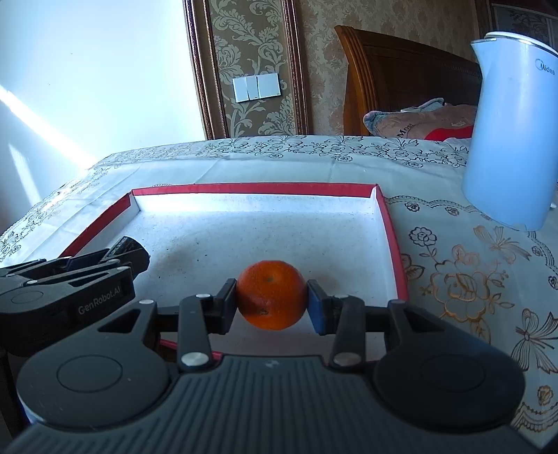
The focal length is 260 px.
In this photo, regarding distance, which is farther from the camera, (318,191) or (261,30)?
(261,30)

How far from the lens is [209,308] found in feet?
0.316

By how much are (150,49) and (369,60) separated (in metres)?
0.891

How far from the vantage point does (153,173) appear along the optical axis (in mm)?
469

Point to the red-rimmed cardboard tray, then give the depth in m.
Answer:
[392,244], 0.186 m

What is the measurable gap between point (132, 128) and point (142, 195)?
24.86 inches

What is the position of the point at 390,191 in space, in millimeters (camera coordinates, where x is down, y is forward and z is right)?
(-39, 310, 155)

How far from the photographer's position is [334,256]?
0.222 metres

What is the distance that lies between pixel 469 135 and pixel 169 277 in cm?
130.8

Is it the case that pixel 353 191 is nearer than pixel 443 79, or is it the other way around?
pixel 353 191

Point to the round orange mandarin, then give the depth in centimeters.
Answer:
(270,301), 12.1 centimeters

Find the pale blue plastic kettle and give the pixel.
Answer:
(512, 140)

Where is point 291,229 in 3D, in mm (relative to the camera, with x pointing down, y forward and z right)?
(9, 261, 21)

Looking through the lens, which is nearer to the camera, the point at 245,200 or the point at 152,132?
the point at 245,200

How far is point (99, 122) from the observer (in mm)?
719

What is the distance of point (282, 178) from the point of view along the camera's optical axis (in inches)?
14.72

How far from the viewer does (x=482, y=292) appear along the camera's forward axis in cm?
15.8

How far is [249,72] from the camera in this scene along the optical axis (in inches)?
32.00

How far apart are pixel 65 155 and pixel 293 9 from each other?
3.323 feet

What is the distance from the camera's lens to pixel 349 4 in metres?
0.862

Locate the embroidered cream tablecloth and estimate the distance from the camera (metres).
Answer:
(471, 279), 0.172 metres
